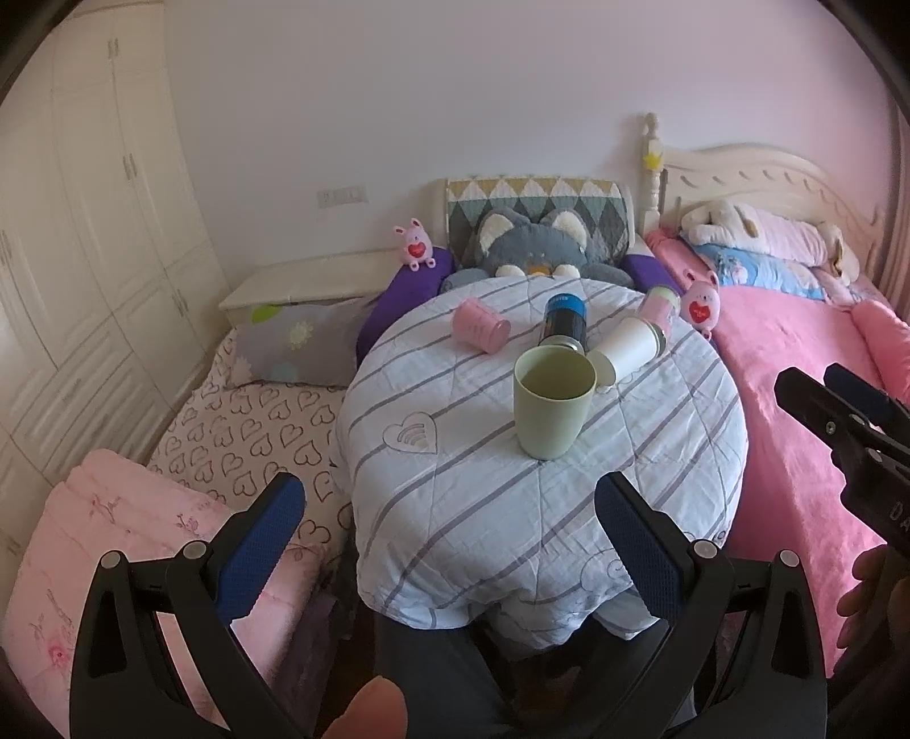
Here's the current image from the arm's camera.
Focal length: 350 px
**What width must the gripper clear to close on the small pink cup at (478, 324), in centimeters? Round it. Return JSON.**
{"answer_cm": 6}

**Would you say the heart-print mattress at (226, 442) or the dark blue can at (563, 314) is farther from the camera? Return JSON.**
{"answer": "heart-print mattress"}

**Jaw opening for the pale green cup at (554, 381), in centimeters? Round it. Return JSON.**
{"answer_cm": 7}

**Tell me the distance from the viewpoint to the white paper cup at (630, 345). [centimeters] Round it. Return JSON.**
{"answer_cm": 41}

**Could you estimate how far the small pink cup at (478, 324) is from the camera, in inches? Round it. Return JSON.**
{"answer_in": 19}

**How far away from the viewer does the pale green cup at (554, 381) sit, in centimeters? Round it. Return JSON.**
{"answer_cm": 35}

